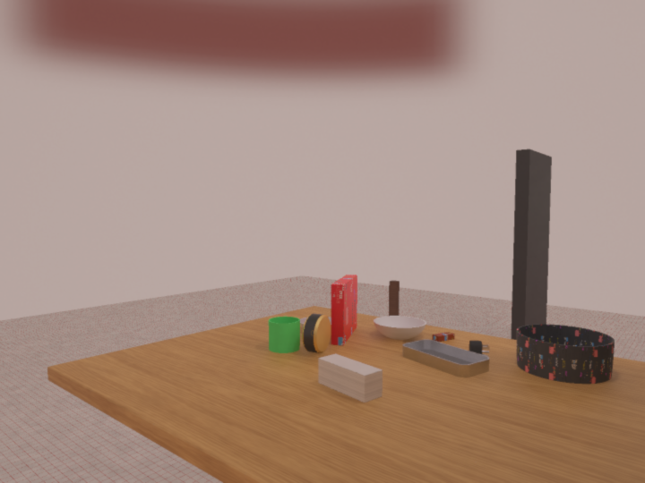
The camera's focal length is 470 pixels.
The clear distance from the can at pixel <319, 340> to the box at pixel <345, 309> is 2.1 centimetres.
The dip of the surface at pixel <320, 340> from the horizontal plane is 89°.
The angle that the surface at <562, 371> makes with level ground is 87°.
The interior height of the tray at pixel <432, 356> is 2.2 centimetres.
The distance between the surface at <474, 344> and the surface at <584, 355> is 21.5 centimetres.
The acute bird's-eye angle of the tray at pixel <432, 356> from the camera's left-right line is 56°.
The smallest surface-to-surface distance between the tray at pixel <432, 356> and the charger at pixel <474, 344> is 2.6 centimetres.
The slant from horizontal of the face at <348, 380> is 90°.
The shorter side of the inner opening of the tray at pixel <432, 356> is 8.2 centimetres.
